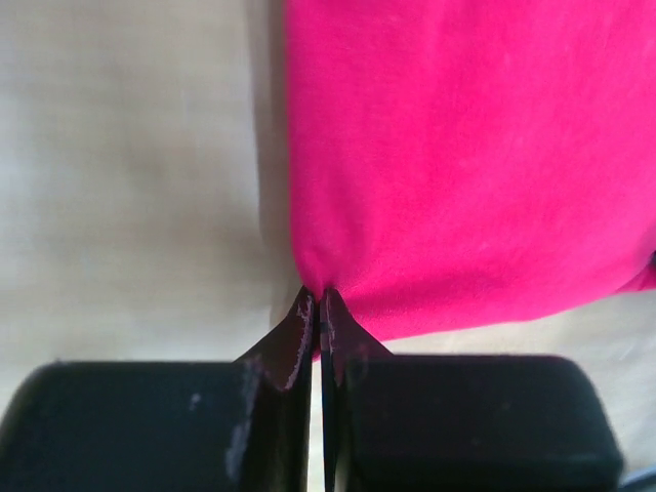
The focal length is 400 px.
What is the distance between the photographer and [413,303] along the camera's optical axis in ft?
0.552

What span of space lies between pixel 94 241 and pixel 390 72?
103mm

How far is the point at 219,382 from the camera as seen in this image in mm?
33

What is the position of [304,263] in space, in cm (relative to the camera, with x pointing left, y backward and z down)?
(0.8, -14.2, 0.6)

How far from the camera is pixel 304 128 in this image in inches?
4.88

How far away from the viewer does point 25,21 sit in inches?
3.63

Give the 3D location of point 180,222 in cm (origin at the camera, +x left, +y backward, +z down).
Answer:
(4.6, -12.5, -0.8)

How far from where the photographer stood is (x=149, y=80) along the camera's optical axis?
0.106m

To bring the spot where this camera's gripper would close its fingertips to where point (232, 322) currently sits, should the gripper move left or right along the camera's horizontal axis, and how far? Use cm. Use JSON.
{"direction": "left", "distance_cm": 3.2}

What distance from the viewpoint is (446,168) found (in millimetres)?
149

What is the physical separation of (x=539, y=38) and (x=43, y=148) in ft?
0.520

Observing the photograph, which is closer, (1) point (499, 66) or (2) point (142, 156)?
(2) point (142, 156)

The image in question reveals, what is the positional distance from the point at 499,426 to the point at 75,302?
129mm

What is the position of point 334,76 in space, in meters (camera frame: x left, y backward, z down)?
(-0.002, -0.120, -0.052)

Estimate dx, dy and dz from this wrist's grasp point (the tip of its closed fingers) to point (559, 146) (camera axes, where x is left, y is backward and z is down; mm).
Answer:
(-98, -15, -60)

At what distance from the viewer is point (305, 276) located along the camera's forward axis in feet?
0.475

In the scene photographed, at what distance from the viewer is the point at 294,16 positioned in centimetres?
11.2

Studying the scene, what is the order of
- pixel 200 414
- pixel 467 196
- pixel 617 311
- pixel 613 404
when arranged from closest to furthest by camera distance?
pixel 200 414, pixel 467 196, pixel 617 311, pixel 613 404

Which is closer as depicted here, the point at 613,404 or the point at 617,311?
the point at 617,311

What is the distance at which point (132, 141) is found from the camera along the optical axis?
0.111 metres

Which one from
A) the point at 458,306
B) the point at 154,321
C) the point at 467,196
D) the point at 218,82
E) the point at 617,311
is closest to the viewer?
the point at 218,82

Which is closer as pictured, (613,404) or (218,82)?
(218,82)

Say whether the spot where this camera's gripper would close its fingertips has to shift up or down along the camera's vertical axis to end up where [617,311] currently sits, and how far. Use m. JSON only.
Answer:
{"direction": "down", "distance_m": 0.021}

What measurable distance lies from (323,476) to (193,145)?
0.304ft

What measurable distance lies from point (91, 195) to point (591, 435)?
123mm

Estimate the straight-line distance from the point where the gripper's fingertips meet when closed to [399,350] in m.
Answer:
0.060

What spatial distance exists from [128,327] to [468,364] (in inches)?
4.99
